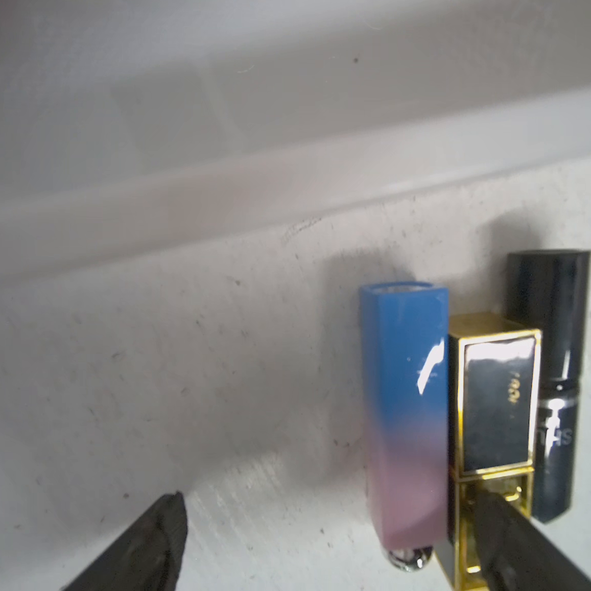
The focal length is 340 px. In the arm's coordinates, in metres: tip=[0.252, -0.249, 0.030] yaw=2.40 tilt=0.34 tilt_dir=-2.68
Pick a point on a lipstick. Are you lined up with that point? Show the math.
Lipstick: at (546, 275)
Spot straight below the gripper: (306, 464)
Error right in the picture ~ 0.066 m
Error up in the picture ~ 0.058 m
Picture right, in the arm's axes = (cos(yaw), sin(yaw)) = (cos(2.40), sin(2.40)) = (-0.737, 0.675)
Picture up, in the arm's axes = (-sin(yaw), cos(yaw)) = (-0.675, -0.737)
Move = error right * picture right + error up * picture up = 0.066 * (-0.737, 0.675) + 0.058 * (-0.675, -0.737) = (-0.088, 0.002) m
New position = tip + move = (0.252, -0.249) + (-0.088, 0.002) = (0.164, -0.247) m
Length of the move = sqrt((-0.088)**2 + 0.002**2) = 0.088 m
Lined up (within 0.02 m)? 0.088 >= 0.02, so no
